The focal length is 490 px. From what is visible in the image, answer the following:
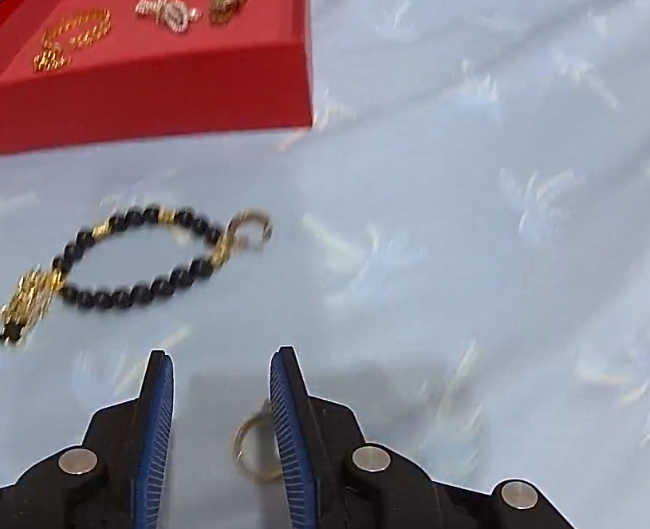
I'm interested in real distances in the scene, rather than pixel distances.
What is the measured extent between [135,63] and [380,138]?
0.118 metres

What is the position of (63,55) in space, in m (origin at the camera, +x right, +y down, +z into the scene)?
(-0.186, -0.156, 0.302)

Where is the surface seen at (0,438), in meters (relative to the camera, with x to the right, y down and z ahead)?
(-0.112, 0.065, 0.141)

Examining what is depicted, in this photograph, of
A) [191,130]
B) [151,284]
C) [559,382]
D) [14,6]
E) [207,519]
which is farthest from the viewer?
[14,6]

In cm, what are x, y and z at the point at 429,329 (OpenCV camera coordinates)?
(3.6, 2.2, 16.7)

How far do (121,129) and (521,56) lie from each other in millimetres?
236

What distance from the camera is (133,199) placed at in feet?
0.691

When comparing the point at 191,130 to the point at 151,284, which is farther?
the point at 191,130

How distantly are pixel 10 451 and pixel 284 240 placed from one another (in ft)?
0.430

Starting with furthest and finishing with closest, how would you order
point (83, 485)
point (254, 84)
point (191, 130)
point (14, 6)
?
point (14, 6) > point (191, 130) > point (254, 84) > point (83, 485)

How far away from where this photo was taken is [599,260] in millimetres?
179

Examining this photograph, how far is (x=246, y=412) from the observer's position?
0.496 feet

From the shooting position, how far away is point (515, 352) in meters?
0.159

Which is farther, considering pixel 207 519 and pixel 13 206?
pixel 13 206

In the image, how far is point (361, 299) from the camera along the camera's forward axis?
17.6cm

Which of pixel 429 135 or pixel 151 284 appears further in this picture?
pixel 429 135

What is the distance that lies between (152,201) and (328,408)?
14.5 centimetres

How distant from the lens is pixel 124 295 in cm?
17.5

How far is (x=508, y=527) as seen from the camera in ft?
0.227

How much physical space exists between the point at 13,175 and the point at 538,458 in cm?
27.6

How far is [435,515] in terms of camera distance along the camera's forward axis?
0.234ft

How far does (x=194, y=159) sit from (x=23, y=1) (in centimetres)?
26.7

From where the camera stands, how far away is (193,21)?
0.311 metres
